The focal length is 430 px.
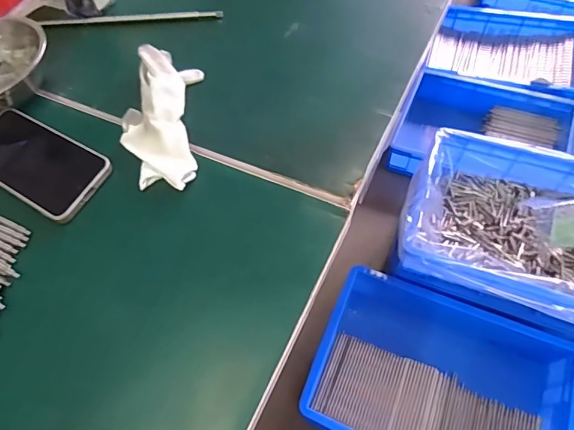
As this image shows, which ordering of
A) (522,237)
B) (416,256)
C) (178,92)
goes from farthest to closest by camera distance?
(522,237) → (416,256) → (178,92)

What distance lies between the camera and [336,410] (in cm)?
83.2

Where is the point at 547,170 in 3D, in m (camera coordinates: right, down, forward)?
(0.486, -0.087, 0.904)

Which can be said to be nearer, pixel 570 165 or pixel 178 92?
pixel 178 92

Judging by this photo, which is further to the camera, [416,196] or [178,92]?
[416,196]

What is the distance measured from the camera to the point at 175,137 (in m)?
0.390

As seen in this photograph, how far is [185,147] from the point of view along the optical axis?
0.386 metres

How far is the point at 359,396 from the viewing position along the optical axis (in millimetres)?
848

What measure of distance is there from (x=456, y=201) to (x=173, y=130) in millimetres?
706

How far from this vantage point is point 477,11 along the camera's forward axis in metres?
1.353

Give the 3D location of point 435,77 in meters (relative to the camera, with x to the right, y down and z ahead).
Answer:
(0.390, -0.375, 1.230)

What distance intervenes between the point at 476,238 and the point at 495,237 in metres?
0.032

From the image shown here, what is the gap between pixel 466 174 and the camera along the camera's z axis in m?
0.966

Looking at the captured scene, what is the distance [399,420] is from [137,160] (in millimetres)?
697

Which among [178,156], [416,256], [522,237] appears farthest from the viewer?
[522,237]

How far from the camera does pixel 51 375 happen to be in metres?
0.319

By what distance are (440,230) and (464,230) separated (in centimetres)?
4.7

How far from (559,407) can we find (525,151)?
17.71 inches

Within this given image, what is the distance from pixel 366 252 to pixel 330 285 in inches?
5.74

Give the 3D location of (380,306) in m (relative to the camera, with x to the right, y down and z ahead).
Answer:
(0.182, 0.185, 0.925)

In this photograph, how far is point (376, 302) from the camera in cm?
92.0

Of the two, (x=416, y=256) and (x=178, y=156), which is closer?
(x=178, y=156)

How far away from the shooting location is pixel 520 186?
93.9cm
